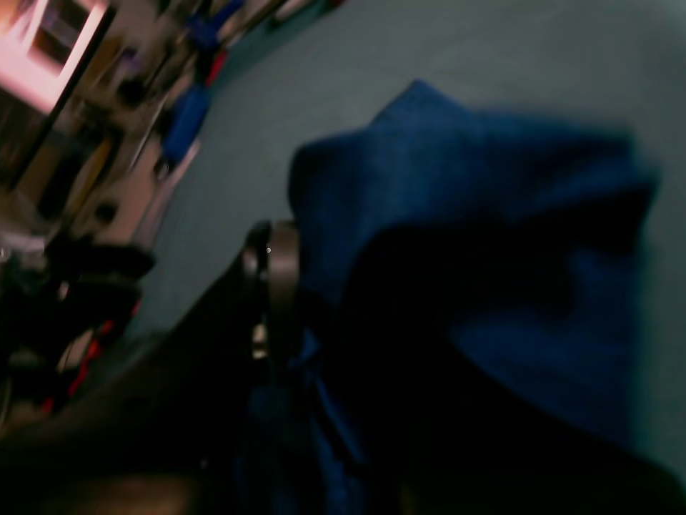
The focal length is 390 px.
Let me know the depth of the spot at pixel (662, 417). Answer in a sentence.
The spot at pixel (662, 417) sits about 13.9 centimeters away.
Let me know the depth of the spot at pixel (264, 26). Tell me briefly.
Looks like 57.9 centimeters.
Estimate the distance between the camera and the spot at pixel (275, 64). Tell me briefly.
Around 49.5 centimeters.
distance from camera to the spot at pixel (250, 79)? Answer in a sentence.
I'd say 53.8 centimeters.
Depth ordering question: the spot at pixel (614, 325) in front of the spot at pixel (300, 60) relative to the camera? Reply YES or NO.
YES
depth from camera for the spot at pixel (649, 184)
Tell me briefly.
Close to 16.2 centimeters.
